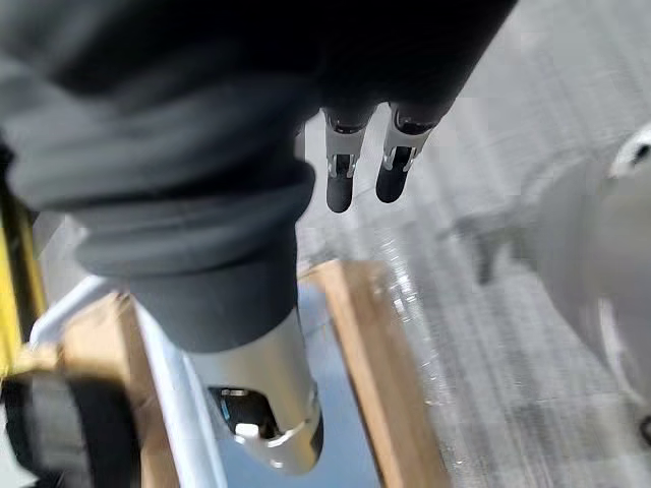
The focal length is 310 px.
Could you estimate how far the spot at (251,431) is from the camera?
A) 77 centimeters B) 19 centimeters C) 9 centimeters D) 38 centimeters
C) 9 centimeters
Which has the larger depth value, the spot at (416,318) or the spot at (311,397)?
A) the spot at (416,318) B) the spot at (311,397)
A) the spot at (416,318)
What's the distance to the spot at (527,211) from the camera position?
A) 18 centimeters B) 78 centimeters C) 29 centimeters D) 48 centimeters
D) 48 centimeters
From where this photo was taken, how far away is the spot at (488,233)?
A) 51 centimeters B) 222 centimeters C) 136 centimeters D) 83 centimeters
A) 51 centimeters
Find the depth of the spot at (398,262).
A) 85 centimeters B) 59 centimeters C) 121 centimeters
B) 59 centimeters
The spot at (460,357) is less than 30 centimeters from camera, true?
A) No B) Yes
A) No
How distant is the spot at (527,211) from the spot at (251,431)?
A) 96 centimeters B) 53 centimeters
B) 53 centimeters
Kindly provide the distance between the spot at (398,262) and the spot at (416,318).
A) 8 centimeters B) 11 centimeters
B) 11 centimeters
